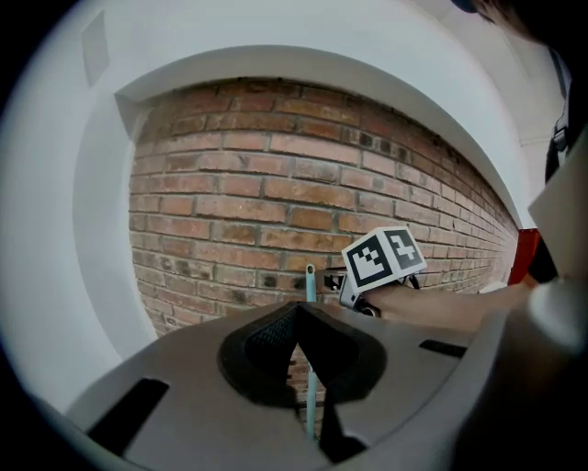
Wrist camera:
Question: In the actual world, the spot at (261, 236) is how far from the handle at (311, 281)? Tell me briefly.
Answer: Close to 165 millimetres.

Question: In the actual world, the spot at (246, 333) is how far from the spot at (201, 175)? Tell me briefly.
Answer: Close to 379 millimetres.

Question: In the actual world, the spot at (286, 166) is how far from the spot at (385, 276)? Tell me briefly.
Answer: Close to 301 millimetres.

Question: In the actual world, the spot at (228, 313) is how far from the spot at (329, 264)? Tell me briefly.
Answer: Close to 326 millimetres.

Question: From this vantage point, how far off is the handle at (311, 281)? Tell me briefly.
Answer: I'd say 331 millimetres.

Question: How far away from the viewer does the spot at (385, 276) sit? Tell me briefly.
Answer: It's roughly 138 millimetres from the lens.

